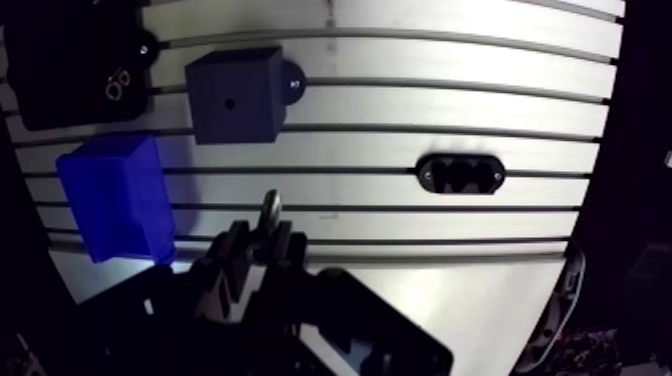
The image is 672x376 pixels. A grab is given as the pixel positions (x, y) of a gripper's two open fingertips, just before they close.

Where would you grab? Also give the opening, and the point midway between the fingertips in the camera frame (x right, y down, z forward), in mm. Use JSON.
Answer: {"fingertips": [[244, 45], [287, 130]], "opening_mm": 90, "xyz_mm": [-60, -99, 334]}

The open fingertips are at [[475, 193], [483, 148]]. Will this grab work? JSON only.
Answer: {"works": true}

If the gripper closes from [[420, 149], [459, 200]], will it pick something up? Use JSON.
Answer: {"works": false, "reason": "slips"}

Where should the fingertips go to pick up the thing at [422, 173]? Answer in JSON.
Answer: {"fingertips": [[460, 143], [465, 197]]}

